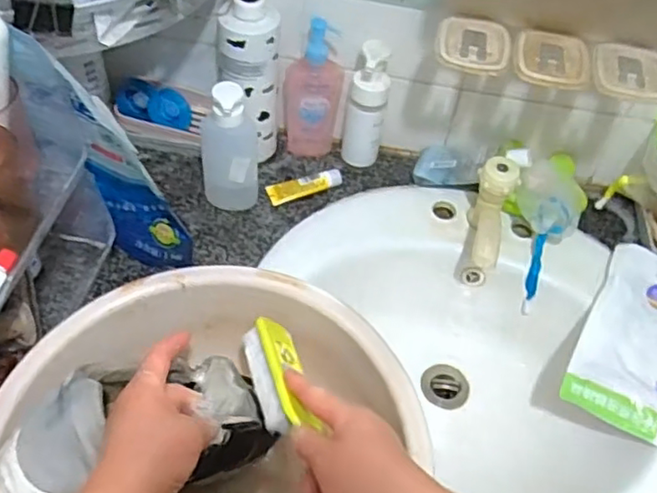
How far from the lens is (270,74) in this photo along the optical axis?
29.19 inches

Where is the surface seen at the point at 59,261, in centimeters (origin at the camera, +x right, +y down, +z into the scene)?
(-30.0, 1.6, 71.3)

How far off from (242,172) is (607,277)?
0.440 metres

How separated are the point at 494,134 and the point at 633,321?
281 mm

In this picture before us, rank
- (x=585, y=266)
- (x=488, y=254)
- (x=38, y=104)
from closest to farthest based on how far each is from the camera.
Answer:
1. (x=38, y=104)
2. (x=488, y=254)
3. (x=585, y=266)

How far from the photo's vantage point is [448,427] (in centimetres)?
77.2

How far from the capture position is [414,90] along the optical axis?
0.788 m

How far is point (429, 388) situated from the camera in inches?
31.50

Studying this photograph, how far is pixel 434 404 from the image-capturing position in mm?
795

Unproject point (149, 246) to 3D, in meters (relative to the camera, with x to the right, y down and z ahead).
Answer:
(-0.197, 0.000, 0.701)

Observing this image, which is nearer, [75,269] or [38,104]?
[38,104]

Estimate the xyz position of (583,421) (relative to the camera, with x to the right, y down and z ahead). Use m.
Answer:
(0.291, 0.200, 0.729)

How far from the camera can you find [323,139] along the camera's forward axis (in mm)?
847

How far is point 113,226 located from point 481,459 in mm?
492

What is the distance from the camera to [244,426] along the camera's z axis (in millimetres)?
488

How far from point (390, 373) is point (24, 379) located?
28.7 cm

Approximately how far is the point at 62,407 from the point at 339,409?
0.620 feet

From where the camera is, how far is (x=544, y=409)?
2.498 ft

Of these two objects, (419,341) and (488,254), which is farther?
(419,341)

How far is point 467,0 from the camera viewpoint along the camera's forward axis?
665 mm

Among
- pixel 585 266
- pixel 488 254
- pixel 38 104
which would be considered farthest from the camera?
pixel 585 266

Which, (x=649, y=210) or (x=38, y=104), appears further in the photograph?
(x=649, y=210)

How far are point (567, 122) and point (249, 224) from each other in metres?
0.416
